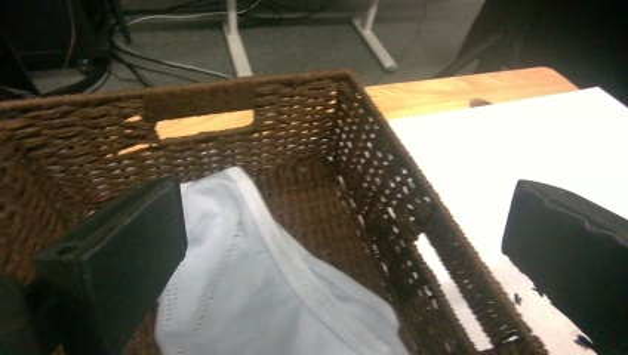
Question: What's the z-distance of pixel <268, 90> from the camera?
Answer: ~26.6 cm

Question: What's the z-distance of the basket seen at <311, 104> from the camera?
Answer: ~29.6 cm

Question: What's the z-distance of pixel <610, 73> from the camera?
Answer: ~105.2 cm

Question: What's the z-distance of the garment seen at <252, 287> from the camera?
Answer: ~21.8 cm

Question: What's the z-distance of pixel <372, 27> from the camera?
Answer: ~192.6 cm

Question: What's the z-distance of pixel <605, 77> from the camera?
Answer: ~106.8 cm

